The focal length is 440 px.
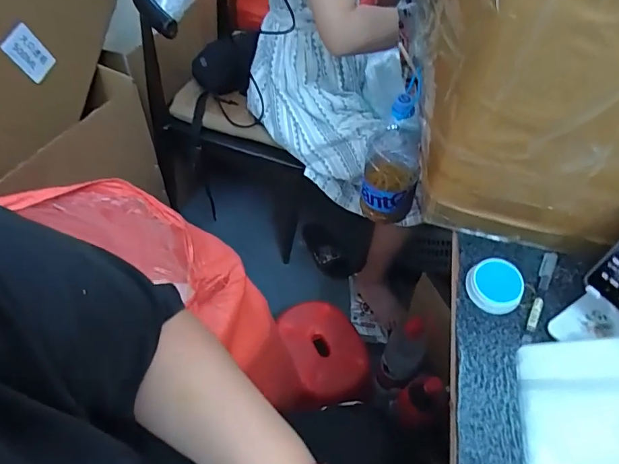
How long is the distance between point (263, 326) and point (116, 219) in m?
0.28

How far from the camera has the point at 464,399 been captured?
0.41 meters

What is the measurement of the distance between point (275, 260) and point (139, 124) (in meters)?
0.54

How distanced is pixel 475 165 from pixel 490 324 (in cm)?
18.0

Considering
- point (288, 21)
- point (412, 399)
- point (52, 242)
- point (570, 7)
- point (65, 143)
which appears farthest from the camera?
point (65, 143)

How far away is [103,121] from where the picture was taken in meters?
1.02

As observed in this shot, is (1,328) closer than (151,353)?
Yes

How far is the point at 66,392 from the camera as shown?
27.3cm

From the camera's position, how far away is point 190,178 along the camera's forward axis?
49.03 inches

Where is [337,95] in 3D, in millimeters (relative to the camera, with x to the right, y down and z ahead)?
(66, -311, 1011)

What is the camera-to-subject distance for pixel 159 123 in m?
1.11

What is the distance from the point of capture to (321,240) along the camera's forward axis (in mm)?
1316

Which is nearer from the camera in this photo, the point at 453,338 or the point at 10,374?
the point at 10,374

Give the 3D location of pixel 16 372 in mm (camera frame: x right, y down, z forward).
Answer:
(-157, 76, 240)

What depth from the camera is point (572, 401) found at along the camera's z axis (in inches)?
15.75

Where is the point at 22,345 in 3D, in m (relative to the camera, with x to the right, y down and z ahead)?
(-0.157, 0.063, 0.245)

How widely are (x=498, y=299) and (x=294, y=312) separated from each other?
0.66 m

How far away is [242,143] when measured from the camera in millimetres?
1078

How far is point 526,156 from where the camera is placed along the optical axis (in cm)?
45.4

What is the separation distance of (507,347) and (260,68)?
830 millimetres

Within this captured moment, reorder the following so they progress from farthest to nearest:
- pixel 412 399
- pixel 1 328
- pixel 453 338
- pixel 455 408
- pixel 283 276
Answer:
1. pixel 283 276
2. pixel 412 399
3. pixel 453 338
4. pixel 455 408
5. pixel 1 328

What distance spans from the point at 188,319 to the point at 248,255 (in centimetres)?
93.2

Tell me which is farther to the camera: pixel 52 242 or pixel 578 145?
pixel 578 145
